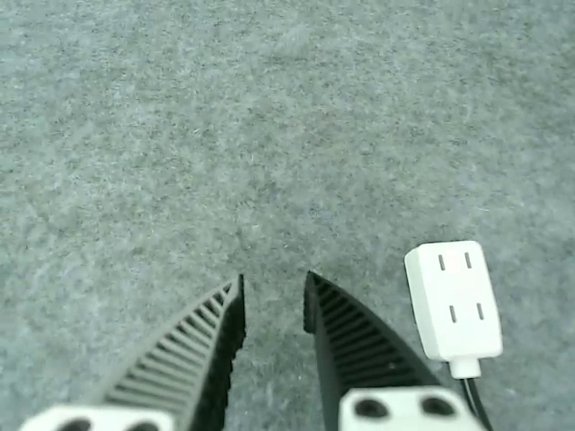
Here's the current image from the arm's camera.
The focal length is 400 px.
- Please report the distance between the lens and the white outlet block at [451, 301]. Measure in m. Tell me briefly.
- 0.170 m.
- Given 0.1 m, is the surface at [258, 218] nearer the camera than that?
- No
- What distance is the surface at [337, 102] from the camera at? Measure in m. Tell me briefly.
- Roughly 0.239 m.
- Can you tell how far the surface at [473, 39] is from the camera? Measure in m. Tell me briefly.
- 0.271 m, roughly.
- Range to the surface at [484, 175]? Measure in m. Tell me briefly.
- Close to 0.223 m.
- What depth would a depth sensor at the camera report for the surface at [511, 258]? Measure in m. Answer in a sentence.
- It's roughly 0.202 m from the lens.
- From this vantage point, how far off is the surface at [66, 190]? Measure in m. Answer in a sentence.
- It's about 0.203 m away.
